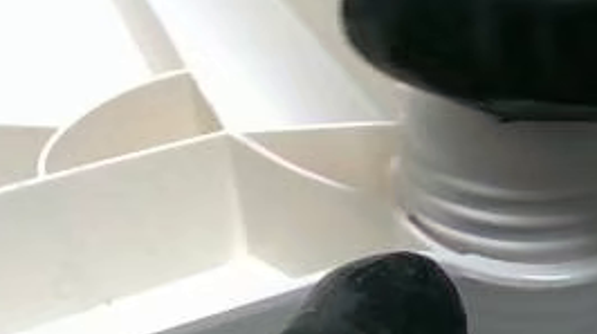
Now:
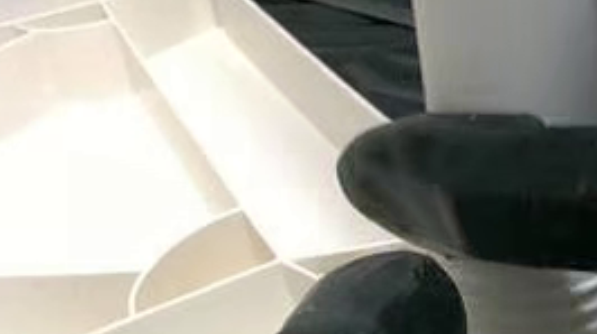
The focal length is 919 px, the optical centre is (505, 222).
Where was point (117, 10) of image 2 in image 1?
out of view
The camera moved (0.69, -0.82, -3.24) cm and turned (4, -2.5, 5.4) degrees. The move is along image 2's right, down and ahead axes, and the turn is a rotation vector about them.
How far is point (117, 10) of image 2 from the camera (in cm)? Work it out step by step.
Match in image 1: out of view, so can't triangulate
Depth by eye ≈ 34.8 cm
